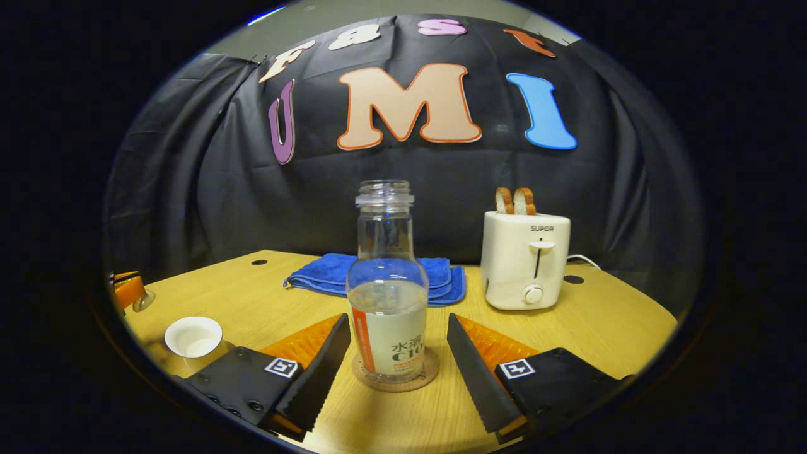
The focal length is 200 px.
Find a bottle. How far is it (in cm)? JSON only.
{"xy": [388, 279], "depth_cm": 12.3}
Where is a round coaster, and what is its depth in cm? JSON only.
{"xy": [421, 380], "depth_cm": 14.8}
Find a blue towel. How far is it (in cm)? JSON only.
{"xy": [320, 276], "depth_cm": 39.3}
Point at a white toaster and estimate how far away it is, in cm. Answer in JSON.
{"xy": [525, 238], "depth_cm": 24.2}
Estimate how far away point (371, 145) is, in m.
0.485
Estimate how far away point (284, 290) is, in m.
0.360
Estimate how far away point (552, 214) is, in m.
0.419
